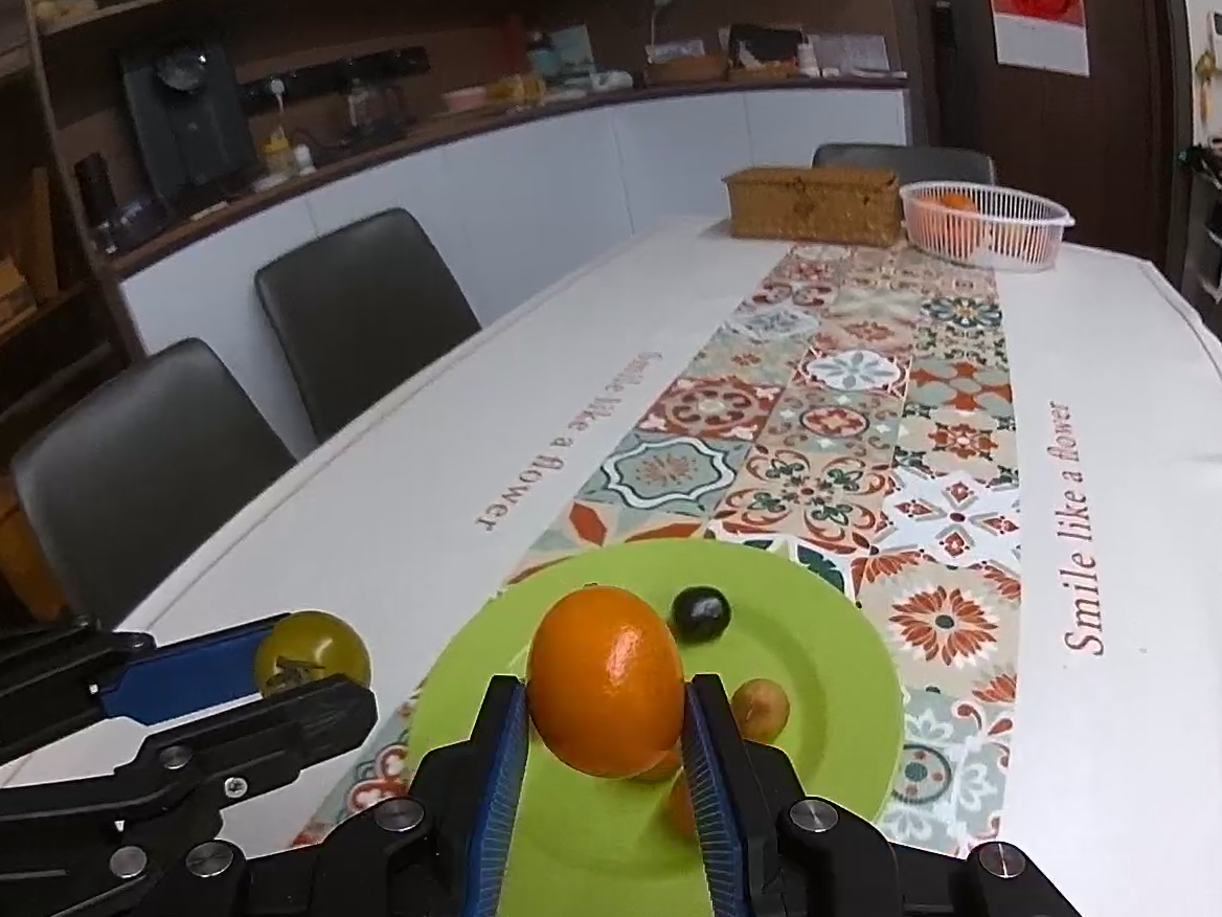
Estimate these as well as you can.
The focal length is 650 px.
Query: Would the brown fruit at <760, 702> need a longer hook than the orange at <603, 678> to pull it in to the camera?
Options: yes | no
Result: yes
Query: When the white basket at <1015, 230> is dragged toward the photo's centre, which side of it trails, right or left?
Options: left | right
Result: right
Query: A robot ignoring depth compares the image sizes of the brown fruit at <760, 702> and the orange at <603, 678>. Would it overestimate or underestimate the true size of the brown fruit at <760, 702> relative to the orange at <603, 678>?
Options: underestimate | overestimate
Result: underestimate
